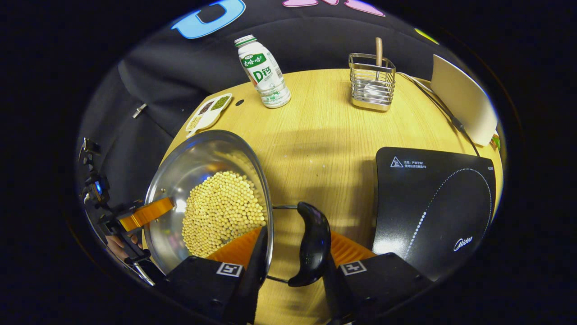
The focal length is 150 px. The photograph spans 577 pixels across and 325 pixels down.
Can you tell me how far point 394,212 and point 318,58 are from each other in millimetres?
603

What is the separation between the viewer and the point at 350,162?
18.4cm

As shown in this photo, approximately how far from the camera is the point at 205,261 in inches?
2.29

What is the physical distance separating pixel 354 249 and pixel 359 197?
87mm

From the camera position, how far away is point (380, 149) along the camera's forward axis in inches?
5.01

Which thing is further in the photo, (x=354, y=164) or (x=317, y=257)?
(x=354, y=164)

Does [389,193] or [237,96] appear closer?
[389,193]

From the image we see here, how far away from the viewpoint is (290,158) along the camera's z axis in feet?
0.712

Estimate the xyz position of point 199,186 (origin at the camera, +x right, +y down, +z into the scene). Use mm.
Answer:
(-149, 39, 206)

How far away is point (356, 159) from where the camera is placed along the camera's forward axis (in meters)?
0.183

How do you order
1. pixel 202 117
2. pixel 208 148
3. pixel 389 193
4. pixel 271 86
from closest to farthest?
pixel 389 193
pixel 208 148
pixel 271 86
pixel 202 117

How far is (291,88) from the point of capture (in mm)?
326

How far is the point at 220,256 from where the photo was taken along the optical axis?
75 mm

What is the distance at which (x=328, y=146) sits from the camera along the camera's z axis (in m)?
0.207

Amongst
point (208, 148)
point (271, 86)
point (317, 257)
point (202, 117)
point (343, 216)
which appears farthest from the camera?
point (202, 117)

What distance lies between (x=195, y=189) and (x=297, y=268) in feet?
0.683

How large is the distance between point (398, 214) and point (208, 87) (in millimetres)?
805

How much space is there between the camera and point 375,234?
0.303 ft

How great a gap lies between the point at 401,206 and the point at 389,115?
0.650 ft

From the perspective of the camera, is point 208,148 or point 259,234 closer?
point 259,234

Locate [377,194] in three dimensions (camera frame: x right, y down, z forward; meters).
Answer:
(0.078, 0.029, 0.108)

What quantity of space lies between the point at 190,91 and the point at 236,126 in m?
0.528

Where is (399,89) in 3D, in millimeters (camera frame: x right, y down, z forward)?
(267, -212, 227)
